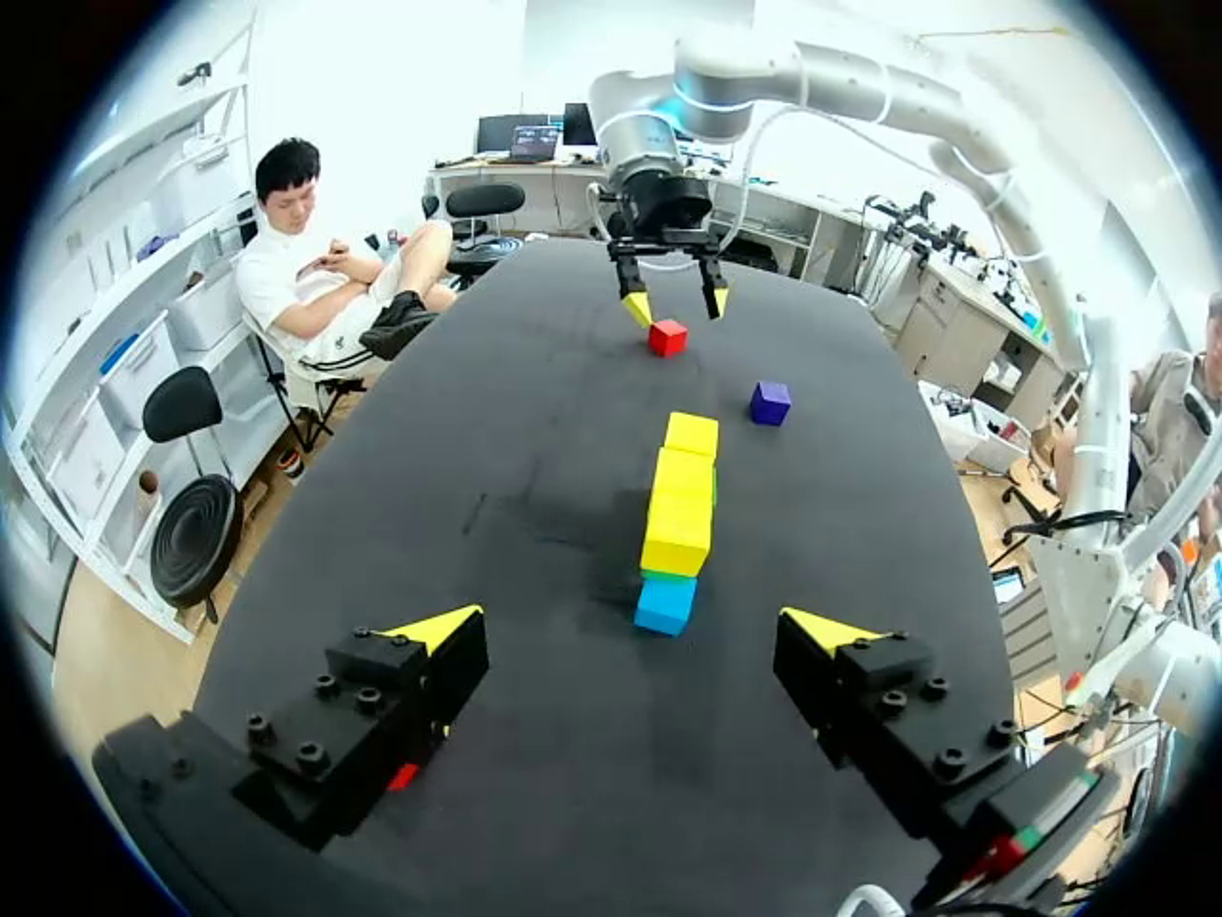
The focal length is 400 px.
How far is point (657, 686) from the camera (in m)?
0.220
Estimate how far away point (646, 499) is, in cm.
31.3
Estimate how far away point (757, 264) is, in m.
2.398
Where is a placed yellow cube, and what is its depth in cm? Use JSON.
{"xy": [684, 472], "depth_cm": 21.7}
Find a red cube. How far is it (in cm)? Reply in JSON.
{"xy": [669, 335], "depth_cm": 42.7}
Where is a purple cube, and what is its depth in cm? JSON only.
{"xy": [770, 402], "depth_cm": 36.5}
